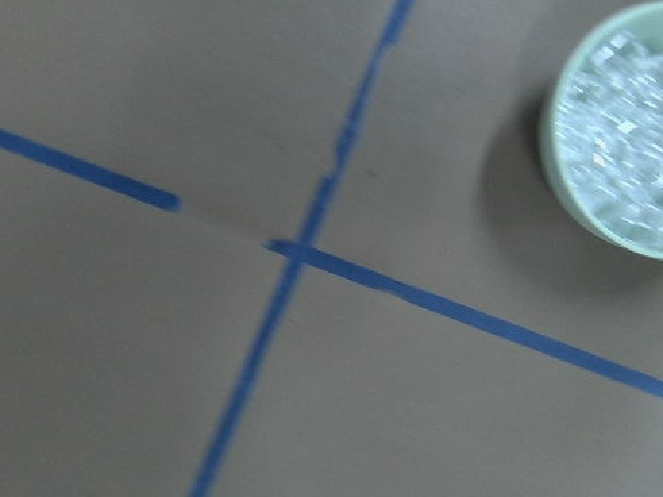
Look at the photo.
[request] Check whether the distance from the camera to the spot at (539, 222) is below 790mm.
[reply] Yes.
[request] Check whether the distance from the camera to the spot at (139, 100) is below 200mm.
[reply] No.
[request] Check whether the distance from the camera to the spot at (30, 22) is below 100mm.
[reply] No.
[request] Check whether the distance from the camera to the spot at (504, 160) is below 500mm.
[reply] Yes.
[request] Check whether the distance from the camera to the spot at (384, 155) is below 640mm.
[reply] Yes.
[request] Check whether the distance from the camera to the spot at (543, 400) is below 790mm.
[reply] Yes.
